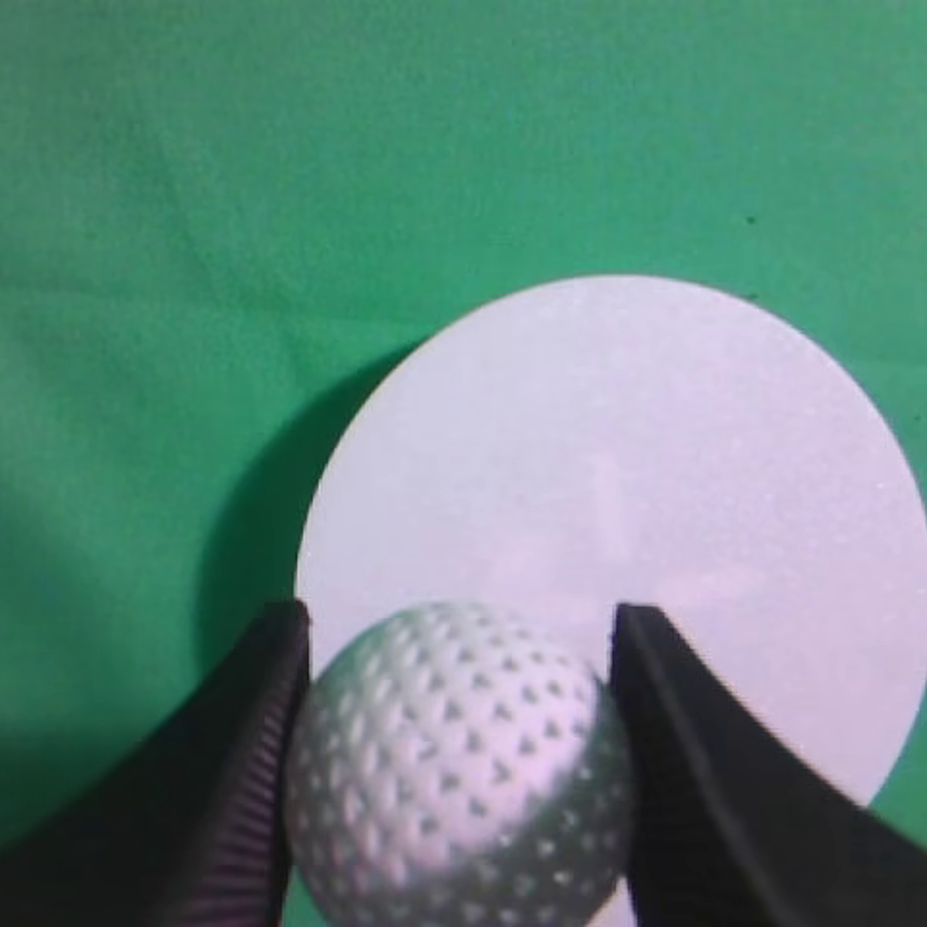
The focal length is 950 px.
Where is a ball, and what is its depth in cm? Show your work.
Pixel: (460, 783)
Opposite edges: (288, 764), (630, 764)
Apparent size = 630 - 288 = 342 px
True size ≈ 3.5 cm
Distance = focal length * true size / apparent size = 950 * 3.5 / 342 = 9.7 cm
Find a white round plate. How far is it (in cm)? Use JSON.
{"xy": [601, 443], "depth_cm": 18.1}
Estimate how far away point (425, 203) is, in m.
0.196
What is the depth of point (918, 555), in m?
0.182
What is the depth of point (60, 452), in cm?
19.5
